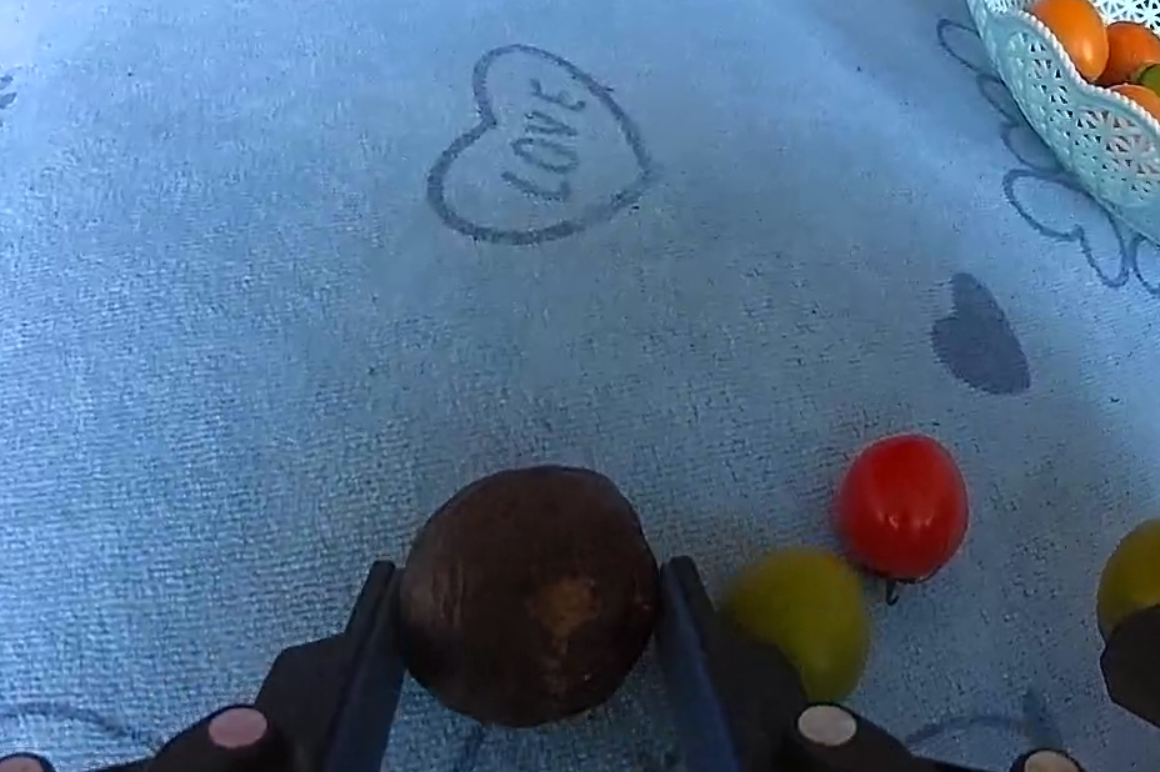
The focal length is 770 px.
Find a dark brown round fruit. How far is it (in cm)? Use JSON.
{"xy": [531, 612], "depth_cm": 10.1}
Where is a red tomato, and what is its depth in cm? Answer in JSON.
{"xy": [900, 504], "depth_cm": 12.7}
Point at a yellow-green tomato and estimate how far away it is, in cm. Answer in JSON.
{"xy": [800, 622], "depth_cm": 11.1}
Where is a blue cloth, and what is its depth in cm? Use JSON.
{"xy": [291, 260], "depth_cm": 16.6}
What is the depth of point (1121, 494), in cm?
15.1
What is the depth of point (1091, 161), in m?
0.18
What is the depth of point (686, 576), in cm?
11.2
